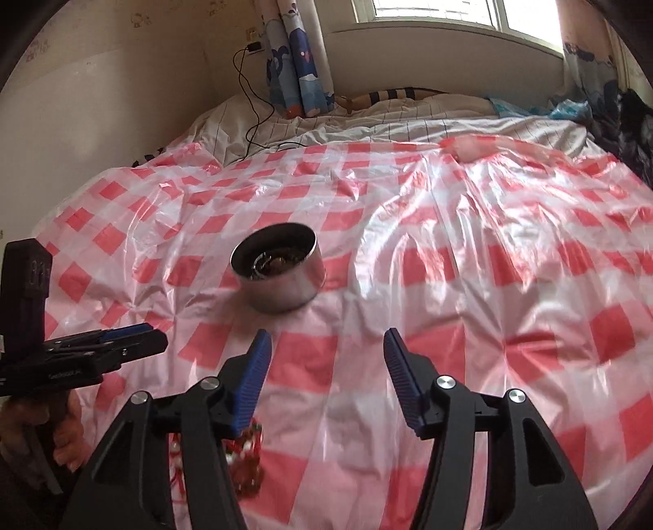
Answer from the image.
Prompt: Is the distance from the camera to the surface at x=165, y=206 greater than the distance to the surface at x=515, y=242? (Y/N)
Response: Y

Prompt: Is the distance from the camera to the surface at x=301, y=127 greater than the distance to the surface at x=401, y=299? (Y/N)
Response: Y

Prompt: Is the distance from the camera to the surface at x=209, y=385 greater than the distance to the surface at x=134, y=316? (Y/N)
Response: N

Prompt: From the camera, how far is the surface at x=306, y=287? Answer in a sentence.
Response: The surface at x=306, y=287 appears at a camera distance of 250mm.

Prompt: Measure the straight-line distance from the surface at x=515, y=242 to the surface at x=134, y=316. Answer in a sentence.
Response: The surface at x=515, y=242 and the surface at x=134, y=316 sit about 519mm from each other.

